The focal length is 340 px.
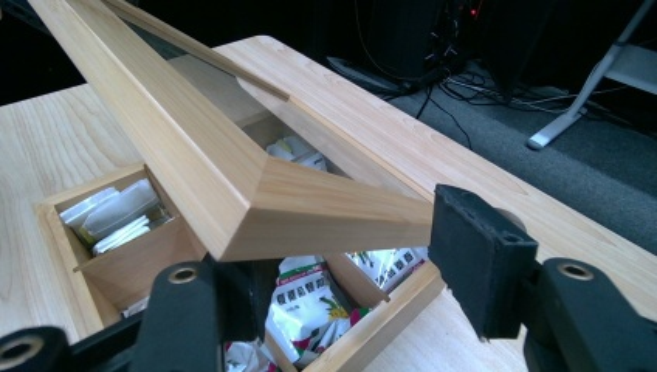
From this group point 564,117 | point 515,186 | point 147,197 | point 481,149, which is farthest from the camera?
point 564,117

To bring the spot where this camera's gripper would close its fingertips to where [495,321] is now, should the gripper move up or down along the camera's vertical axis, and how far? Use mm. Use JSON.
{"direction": "down", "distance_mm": 23}

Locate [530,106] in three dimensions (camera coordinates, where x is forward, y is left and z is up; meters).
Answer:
(1.764, -1.068, 0.420)

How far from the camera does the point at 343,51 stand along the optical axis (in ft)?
5.59

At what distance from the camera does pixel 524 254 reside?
67mm

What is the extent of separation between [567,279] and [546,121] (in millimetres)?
1974

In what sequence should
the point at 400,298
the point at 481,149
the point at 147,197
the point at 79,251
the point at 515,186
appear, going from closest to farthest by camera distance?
the point at 400,298, the point at 79,251, the point at 147,197, the point at 515,186, the point at 481,149

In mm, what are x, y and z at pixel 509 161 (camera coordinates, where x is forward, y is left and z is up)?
(1459, -788, 104)

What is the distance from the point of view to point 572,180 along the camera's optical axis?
1.40m

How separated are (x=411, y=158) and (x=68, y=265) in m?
0.35

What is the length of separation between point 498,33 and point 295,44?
40.18 inches

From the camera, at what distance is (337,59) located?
175.2 cm

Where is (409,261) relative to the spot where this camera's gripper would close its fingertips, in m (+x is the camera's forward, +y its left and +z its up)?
(0.138, -0.052, -0.049)

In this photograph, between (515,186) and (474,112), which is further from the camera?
(474,112)

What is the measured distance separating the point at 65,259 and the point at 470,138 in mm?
1604

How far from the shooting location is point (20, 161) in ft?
1.25

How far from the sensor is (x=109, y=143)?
410mm

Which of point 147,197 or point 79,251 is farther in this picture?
point 147,197

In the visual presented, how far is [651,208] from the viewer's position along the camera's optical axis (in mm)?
1302

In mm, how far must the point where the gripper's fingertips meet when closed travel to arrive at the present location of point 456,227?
37

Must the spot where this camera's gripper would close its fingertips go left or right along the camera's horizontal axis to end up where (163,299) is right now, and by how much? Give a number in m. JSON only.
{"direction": "left", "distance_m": 0.038}

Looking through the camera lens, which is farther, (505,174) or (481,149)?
(481,149)

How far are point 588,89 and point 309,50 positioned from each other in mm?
1329

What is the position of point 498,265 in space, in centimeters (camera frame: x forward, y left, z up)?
(6.8, -3.5, -1.6)

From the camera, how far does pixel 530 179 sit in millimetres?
1388

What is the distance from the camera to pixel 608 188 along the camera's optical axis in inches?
53.99

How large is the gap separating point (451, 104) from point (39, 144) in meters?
1.72
